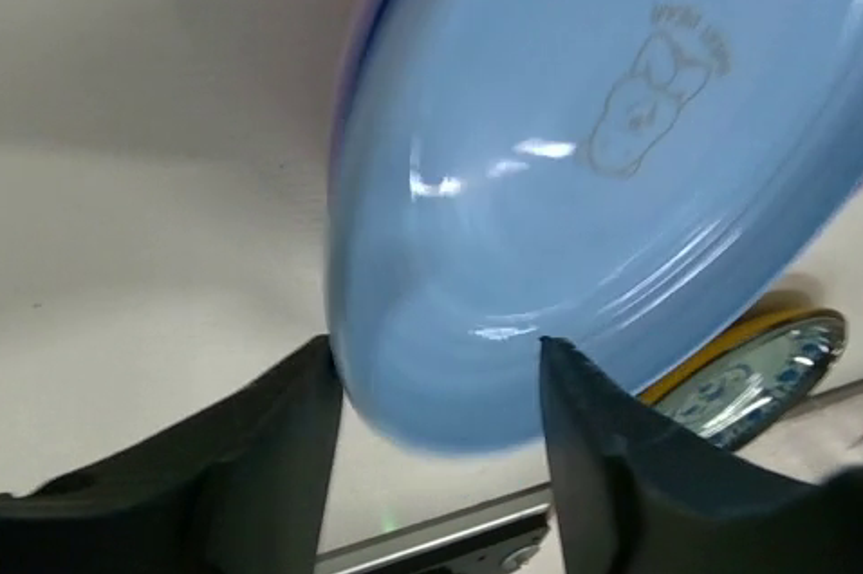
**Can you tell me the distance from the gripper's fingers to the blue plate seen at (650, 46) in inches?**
Approx. 3.5 inches.

